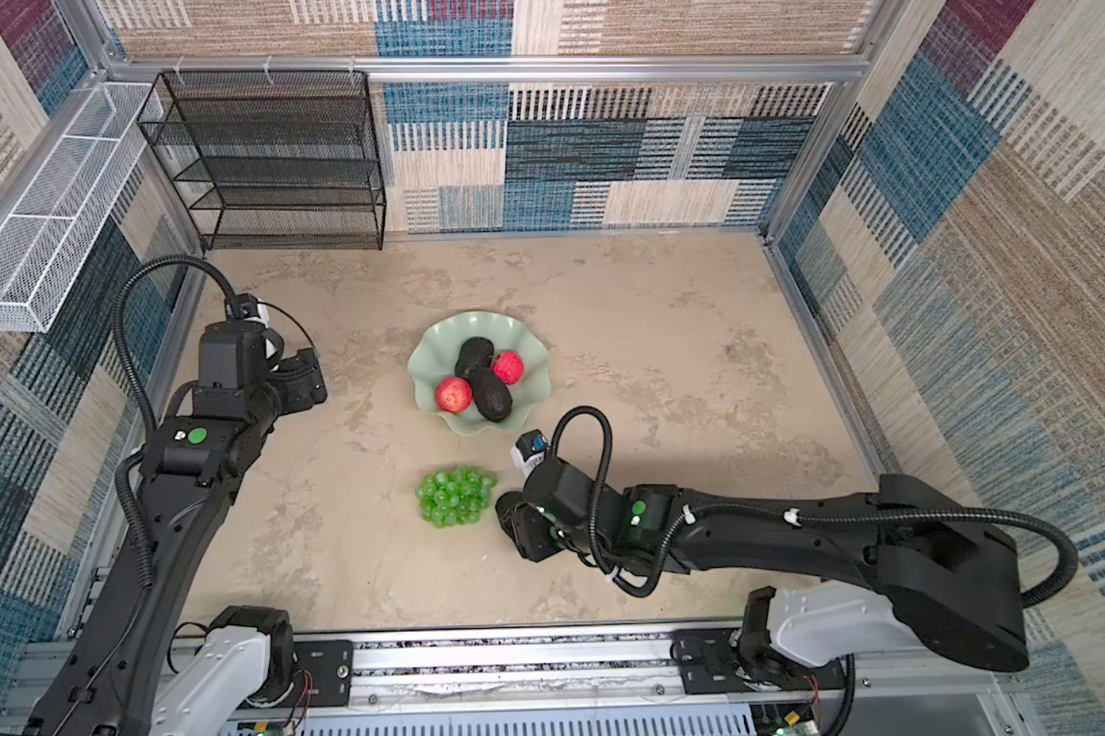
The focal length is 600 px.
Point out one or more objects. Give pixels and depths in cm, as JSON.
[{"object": "black wire shelf rack", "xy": [288, 158], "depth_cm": 112.3}]
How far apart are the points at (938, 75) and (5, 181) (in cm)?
124.6
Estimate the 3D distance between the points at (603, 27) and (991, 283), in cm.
62.7
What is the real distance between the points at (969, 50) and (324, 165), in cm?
99.1
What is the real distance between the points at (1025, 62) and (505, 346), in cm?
75.7
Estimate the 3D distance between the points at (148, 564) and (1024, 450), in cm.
94.2
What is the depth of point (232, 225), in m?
1.226
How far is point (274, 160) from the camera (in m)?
1.126
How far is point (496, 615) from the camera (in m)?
0.794
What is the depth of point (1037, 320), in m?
0.694
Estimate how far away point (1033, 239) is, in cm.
69.5
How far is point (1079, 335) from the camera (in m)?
0.647
